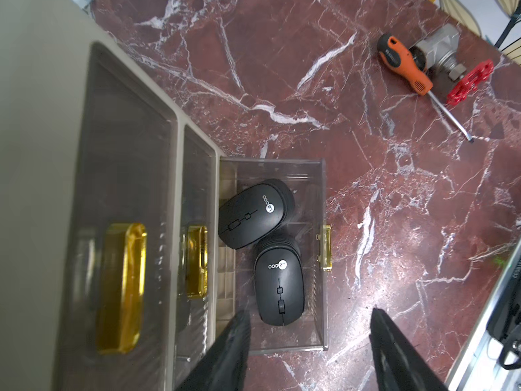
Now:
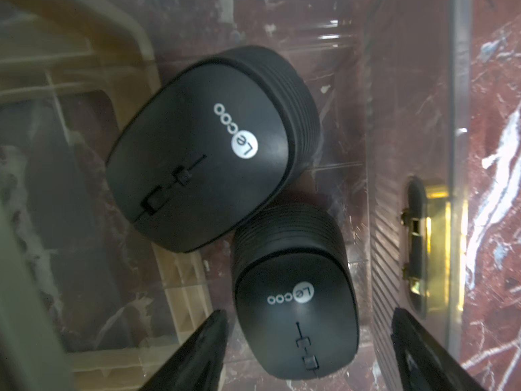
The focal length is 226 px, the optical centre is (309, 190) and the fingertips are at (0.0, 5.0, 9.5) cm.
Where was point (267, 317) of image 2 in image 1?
[268, 271]
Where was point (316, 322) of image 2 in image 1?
[286, 280]
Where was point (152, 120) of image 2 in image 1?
[241, 198]
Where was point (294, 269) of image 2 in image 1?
[279, 254]
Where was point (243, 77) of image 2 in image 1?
[272, 188]
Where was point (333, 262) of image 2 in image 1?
[294, 255]
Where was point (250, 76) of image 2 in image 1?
[274, 188]
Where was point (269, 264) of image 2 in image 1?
[271, 251]
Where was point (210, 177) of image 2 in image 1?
[256, 217]
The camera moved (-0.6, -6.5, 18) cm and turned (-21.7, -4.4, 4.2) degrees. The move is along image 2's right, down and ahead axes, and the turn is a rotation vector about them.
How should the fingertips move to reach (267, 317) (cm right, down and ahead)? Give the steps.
In image 1: (268, 271)
Lens distortion: small
Corrected for the turn = (268, 271) rotated by (21.7, 4.4, -4.2) degrees = (290, 184)
Shift in y = 184 - 317 = -133 px
Pixels from centre = 184 - 190 = -6 px
Depth = (focal length · move down - pixels from centre · move ahead) / shift = (226 · (-6.5) - (-6) · 18) / (-133) = (-1469 - (-108)) / (-133) = -1361 / (-133) = 10.2 cm
Right of the camera ≈ -1.9 cm
Down from the camera ≈ 5.4 cm
From the fingertips = (right, down, depth) - fingertips = (-1.9, 5.4, 10.2) - (0.0, 5.0, 9.5) = (-1.9, 0.4, 0.7) cm
Between the fingers? yes
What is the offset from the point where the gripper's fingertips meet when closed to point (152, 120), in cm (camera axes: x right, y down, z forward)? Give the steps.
In image 1: (241, 198)
Lens distortion: small
Corrected for the turn = (241, 198) rotated by (21.7, 4.4, -4.2) degrees = (254, 115)
Shift in x = 254 - 152 = 102 px
Pixels from centre = 254 - 309 = -55 px
Depth = (focal length · move right - pixels from centre · move ahead) / shift = (226 · (-0.6) - (-55) · 18) / 102 = (-135.6 - (-990)) / 102 = 854.4 / 102 = 8.4 cm
Right of the camera ≈ -5.8 cm
Down from the camera ≈ -2.4 cm
From the fingertips = (right, down, depth) - fingertips = (-5.8, -2.4, 8.4) - (0.0, 5.0, 9.5) = (-5.8, -7.4, -1.1) cm
Between the fingers? no
